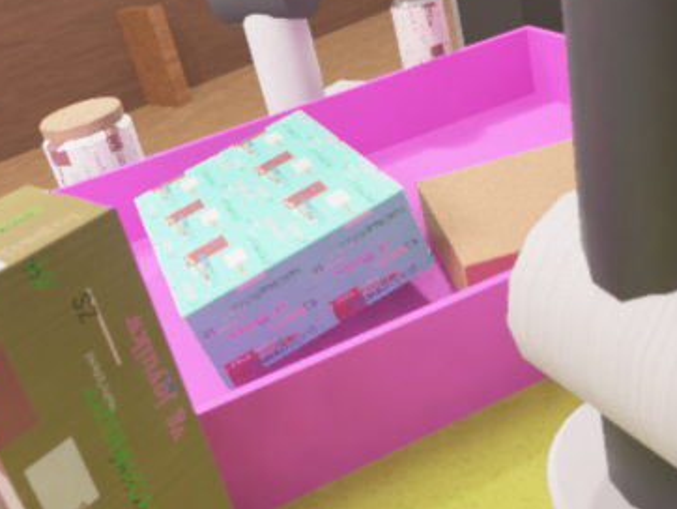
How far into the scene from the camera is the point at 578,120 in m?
0.283

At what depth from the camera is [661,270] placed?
0.280 metres

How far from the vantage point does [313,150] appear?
63.4cm

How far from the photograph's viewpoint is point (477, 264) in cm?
51.8

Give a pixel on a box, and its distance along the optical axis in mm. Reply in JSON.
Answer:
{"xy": [70, 416], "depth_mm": 293}

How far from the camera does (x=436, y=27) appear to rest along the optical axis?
815 mm

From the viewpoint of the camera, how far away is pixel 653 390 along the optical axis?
0.932ft

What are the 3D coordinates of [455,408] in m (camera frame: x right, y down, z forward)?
(0.066, 0.085, 0.467)

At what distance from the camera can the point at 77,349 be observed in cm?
29.0

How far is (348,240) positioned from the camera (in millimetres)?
530
